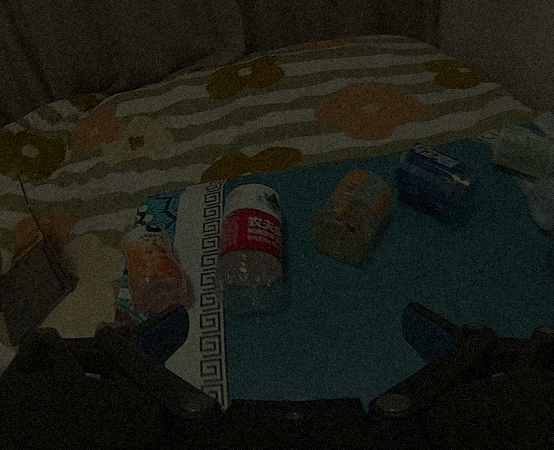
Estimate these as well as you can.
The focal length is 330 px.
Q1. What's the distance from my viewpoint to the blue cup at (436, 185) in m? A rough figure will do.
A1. around 0.31 m

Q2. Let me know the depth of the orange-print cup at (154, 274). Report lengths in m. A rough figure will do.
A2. around 0.29 m

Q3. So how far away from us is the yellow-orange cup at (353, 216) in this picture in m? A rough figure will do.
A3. around 0.29 m

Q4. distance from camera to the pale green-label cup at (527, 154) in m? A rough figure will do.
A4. around 0.33 m

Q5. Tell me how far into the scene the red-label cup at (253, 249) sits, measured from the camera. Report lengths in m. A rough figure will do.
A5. around 0.29 m

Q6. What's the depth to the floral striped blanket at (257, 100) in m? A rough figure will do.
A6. around 0.92 m

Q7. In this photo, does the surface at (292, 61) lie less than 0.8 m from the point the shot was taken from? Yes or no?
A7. no

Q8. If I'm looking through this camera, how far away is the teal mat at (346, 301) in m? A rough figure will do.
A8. around 0.30 m

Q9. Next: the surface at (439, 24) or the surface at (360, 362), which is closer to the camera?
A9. the surface at (360, 362)

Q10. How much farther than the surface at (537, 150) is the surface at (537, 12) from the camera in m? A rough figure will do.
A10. around 0.29 m

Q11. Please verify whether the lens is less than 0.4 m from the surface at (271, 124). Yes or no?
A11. no

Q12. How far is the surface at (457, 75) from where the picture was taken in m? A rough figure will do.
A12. around 0.85 m

